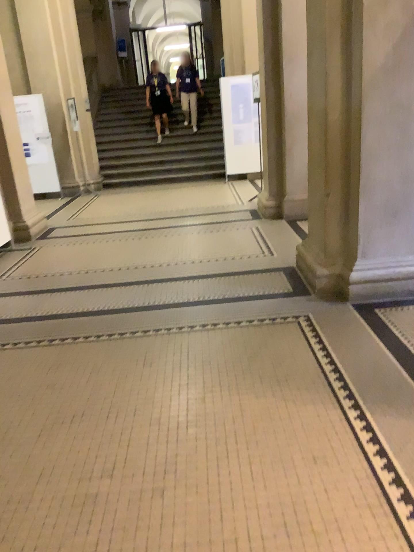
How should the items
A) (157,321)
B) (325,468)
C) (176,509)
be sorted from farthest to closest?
1. (157,321)
2. (325,468)
3. (176,509)

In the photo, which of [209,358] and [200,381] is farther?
[209,358]

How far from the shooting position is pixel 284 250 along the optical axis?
15.2ft

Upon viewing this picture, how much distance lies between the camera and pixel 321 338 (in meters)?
2.83

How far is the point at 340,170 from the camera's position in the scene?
3289 millimetres

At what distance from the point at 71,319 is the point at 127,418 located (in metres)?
1.38

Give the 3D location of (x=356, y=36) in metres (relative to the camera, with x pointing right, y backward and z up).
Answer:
(0.94, -2.90, 1.46)

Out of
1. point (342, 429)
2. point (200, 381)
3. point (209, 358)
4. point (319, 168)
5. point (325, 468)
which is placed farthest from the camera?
point (319, 168)

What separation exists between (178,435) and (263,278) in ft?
6.75

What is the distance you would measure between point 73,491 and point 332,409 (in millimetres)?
1189

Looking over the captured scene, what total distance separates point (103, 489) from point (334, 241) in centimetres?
238

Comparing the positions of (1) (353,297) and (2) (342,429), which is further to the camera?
(1) (353,297)

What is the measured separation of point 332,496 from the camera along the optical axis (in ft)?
5.58

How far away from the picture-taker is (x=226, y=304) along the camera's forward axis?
11.3ft

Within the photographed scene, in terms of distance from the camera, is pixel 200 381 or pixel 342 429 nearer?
pixel 342 429

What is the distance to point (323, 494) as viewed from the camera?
1714mm

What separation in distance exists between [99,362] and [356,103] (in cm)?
236

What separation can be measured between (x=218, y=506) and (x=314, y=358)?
114cm

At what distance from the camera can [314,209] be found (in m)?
3.76

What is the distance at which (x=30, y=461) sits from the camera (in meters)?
2.03

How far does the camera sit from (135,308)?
3.51 m

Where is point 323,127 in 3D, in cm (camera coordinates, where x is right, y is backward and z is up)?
(85, -333, 103)

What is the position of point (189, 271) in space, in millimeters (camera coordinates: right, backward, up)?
(-149, -4203, -16)
